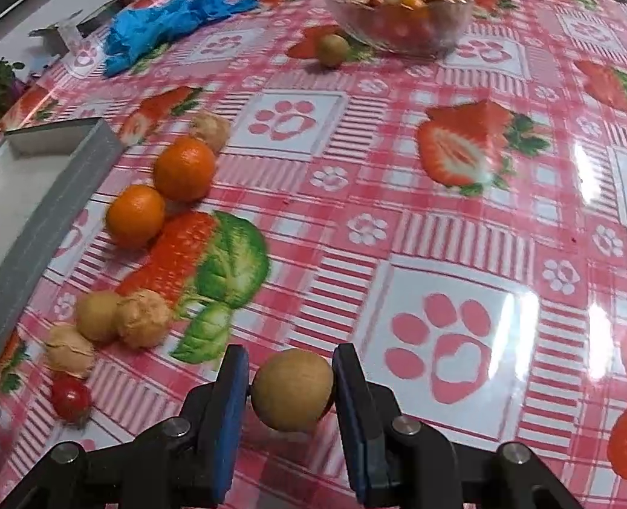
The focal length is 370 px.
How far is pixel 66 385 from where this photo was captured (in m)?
0.141

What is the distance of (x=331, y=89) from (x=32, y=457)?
30.4 centimetres

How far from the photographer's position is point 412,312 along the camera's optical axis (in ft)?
0.492

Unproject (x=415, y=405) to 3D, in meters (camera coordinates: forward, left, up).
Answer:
(0.129, -0.039, -0.056)

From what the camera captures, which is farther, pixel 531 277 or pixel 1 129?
pixel 1 129

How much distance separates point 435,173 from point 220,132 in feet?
0.429

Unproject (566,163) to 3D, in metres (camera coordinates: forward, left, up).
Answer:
(0.176, -0.148, 0.053)

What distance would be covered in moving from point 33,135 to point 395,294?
0.374 metres

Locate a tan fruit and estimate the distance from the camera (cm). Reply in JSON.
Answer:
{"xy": [332, 50], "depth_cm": 25.0}

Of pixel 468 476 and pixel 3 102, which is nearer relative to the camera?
pixel 468 476

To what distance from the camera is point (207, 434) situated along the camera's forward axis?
0.075 metres

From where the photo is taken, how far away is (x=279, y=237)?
0.185 meters

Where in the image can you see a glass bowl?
(398, 11)

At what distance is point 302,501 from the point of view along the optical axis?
0.117 metres

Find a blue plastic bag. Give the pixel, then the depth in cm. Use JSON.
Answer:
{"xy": [171, 23], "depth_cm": 36.9}

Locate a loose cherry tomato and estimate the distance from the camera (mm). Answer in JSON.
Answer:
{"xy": [71, 398], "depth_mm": 138}

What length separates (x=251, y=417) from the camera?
139 mm

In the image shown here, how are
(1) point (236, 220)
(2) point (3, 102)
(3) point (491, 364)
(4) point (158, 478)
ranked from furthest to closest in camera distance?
(2) point (3, 102) > (1) point (236, 220) > (3) point (491, 364) > (4) point (158, 478)

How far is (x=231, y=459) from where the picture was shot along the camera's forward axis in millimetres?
77

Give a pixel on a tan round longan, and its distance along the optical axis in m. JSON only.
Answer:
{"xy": [293, 390], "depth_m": 0.101}

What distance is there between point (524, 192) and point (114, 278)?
231mm

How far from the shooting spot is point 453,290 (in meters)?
0.151
